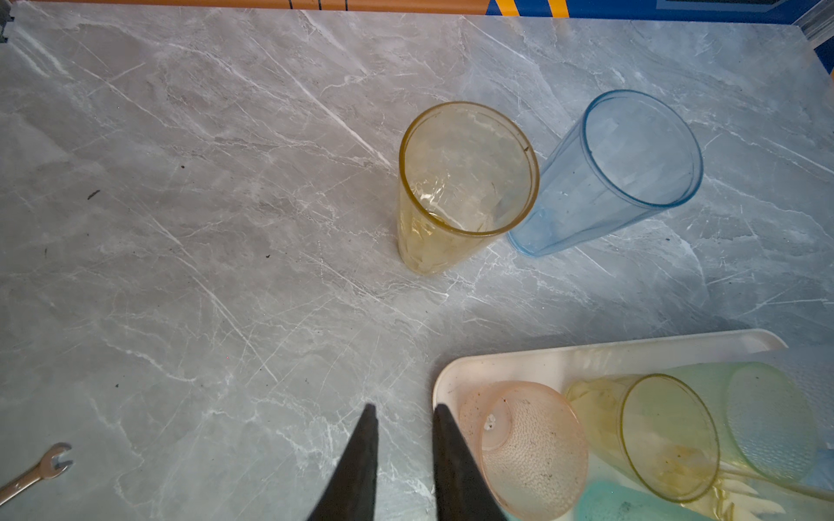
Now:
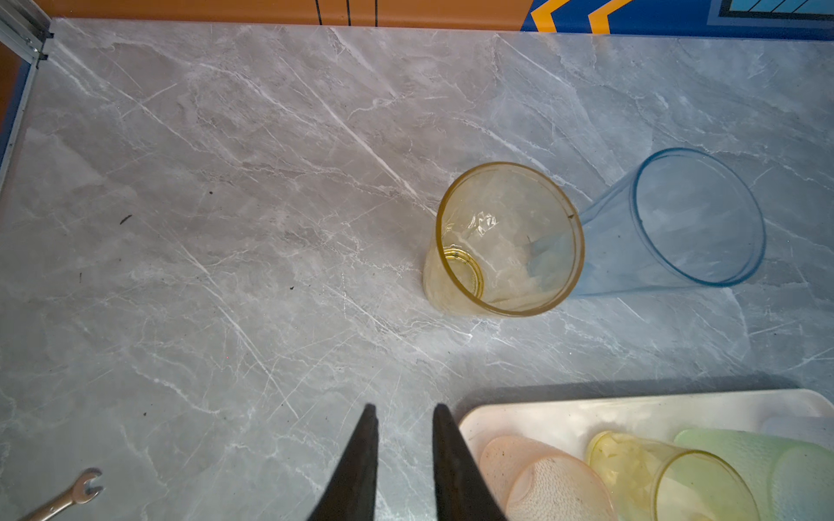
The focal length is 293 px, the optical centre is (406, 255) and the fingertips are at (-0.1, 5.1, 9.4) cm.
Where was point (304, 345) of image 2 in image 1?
[281, 311]
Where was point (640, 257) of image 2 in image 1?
[593, 189]
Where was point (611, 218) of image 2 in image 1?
[566, 157]
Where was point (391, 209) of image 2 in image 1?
[365, 178]
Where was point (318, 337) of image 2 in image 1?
[295, 302]
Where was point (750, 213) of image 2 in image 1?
[689, 146]
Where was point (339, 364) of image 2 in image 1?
[317, 328]
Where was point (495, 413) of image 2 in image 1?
[473, 366]
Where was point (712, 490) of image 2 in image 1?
[674, 413]
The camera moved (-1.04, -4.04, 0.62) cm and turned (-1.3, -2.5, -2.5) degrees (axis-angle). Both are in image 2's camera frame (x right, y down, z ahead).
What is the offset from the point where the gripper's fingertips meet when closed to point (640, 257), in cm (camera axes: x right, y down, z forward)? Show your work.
Match in image 1: (593, 189)
Lens distortion: small
With the camera's turn undone = (593, 189) rotated by (1.3, 2.5, 2.5) degrees = (616, 189)
Disparity in y = 189 - 257 = -68 px
Pixels from centre = 189 - 255 = -66 px
Depth = (focal length · move down - pixels from centre · move ahead) / disparity = (293 · (-4.04) - (-66) · 0.62) / (-68) = (-1183.72 - (-40.92)) / (-68) = -1142.8 / (-68) = 16.8 cm
Right of the camera = (x - centre x) · depth / focal length = (640 - 406) · 16.8 / 293 = 13.4 cm
Down from the camera = (y - centre y) · depth / focal length = (257 - 255) · 16.8 / 293 = 0.1 cm
From the fingertips = (right, down, depth) - fingertips = (13.4, 0.1, 16.8) - (-0.1, 5.1, 9.4) = (13.5, -5.0, 7.4) cm
Between the fingers? no
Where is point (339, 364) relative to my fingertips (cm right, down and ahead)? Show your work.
Match in image 1: (317, 328)
Lens distortion: small
With the camera's turn undone = (317, 328) rotated by (1.3, 2.5, 2.5) degrees = (328, 317)
Disparity in y = 317 - 364 = -47 px
Pixels from centre = 317 - 255 = 62 px
Depth = (focal length · move down - pixels from centre · move ahead) / disparity = (293 · (-4.04) - 62 · 0.62) / (-47) = (-1183.72 - 38.44) / (-47) = -1222.16 / (-47) = 26.0 cm
Right of the camera ≈ -6.0 cm
Down from the camera ≈ 9.1 cm
From the fingertips = (right, down, depth) - fingertips = (-6.0, 9.1, 26.0) - (-0.1, 5.1, 9.4) = (-5.9, 4.0, 16.6) cm
Between the fingers? no
